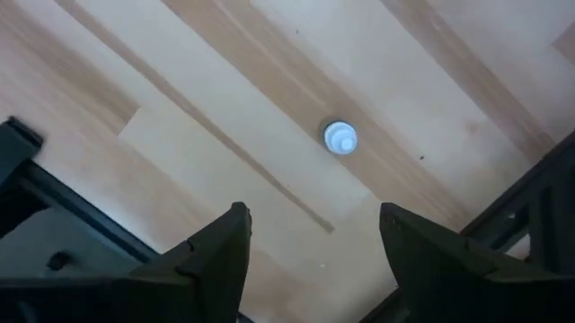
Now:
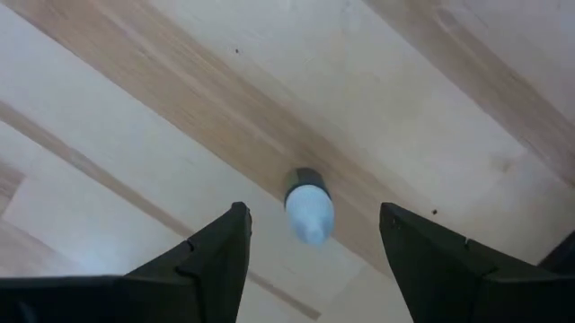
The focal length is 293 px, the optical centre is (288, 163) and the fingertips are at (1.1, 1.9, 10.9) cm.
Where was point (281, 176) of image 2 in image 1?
[318, 121]
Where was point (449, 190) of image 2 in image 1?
[433, 142]
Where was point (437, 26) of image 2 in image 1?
[431, 24]
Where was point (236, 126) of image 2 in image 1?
[290, 83]
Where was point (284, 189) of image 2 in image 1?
[318, 130]
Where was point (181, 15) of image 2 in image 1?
[262, 4]
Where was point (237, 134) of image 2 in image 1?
[290, 89]
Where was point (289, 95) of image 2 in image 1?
[329, 65]
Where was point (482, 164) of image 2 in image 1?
[457, 125]
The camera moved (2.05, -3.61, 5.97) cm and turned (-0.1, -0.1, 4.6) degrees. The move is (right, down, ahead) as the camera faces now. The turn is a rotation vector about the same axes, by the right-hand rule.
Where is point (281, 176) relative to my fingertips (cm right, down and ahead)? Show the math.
Match in image 1: (318, 121)
Lens distortion: small
With the camera's turn undone = (318, 121) rotated by (0.1, 0.1, -4.6) degrees = (315, 118)
Parallax in y = 118 − 176 = -58 px
Pixels from centre = 118 − 163 = -45 px
Depth = (focal length × move down − pixels from centre × move ahead) ÷ parallax = (293 × (-3.61) − (-45) × 5.97) ÷ (-58) = (-1057.73 − (-268.65)) ÷ (-58) = -789.08 ÷ (-58) = 13.6 cm
Right of the camera = (x − centre x) × depth ÷ focal length = (281 − 288) × 13.6 ÷ 293 = -0.3 cm
Down from the camera = (y − centre y) × depth ÷ focal length = (176 − 163) × 13.6 ÷ 293 = 0.6 cm
From the fingertips = (right, down, depth) − fingertips = (-0.3, 0.6, 13.6) − (1.1, 1.9, 10.9) = (-1.4, -1.3, 2.7) cm
Between the fingers? no
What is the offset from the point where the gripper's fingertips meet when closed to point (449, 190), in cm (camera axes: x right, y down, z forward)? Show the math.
Match in image 1: (433, 142)
Lens distortion: small
With the camera's turn undone = (433, 142) rotated by (0.1, 0.1, -4.6) degrees = (431, 130)
Parallax in y = 130 − 190 = -60 px
Pixels from centre = 130 − 163 = -33 px
Depth = (focal length × move down − pixels from centre × move ahead) ÷ parallax = (293 × (-3.61) − (-33) × 5.97) ÷ (-60) = (-1057.73 − (-197.01)) ÷ (-60) = -860.72 ÷ (-60) = 14.3 cm
Right of the camera = (x − centre x) × depth ÷ focal length = (449 − 288) × 14.3 ÷ 293 = 7.9 cm
Down from the camera = (y − centre y) × depth ÷ focal length = (190 − 163) × 14.3 ÷ 293 = 1.3 cm
From the fingertips = (right, down, depth) − fingertips = (7.9, 1.3, 14.3) − (1.1, 1.9, 10.9) = (6.8, -0.6, 3.4) cm
Between the fingers? no
